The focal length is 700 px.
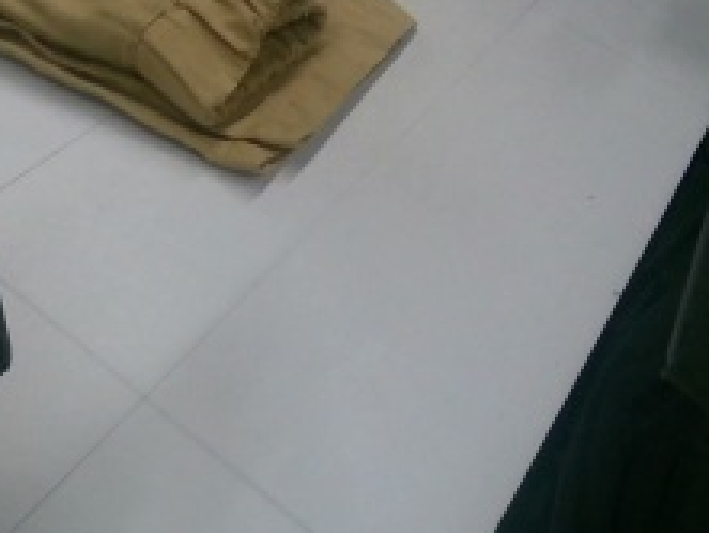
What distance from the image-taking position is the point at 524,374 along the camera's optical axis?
24.4 centimetres

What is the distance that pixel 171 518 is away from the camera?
18.2 cm

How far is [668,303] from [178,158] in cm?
20.4

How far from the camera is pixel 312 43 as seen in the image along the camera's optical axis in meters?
0.31

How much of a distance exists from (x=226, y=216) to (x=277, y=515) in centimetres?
10.8

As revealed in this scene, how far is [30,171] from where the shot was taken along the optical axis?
0.24 metres

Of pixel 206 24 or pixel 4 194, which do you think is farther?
pixel 206 24

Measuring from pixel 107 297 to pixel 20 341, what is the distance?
0.03m

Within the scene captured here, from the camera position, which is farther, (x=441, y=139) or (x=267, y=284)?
(x=441, y=139)

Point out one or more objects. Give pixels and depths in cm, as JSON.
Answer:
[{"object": "gathered cuff", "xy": [239, 20], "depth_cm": 26.5}]

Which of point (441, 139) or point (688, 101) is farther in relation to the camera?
point (688, 101)

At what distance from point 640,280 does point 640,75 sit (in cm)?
12.6

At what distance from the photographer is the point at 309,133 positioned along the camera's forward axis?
0.27 metres

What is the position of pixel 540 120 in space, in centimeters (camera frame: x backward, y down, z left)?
(-32.9, -6.6, -8.4)

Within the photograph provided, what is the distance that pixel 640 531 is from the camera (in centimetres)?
25.8

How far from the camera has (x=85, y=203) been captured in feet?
0.78

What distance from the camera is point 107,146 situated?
25.6 centimetres

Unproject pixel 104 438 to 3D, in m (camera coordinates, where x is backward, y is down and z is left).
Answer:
(-0.190, 0.049, 0.071)
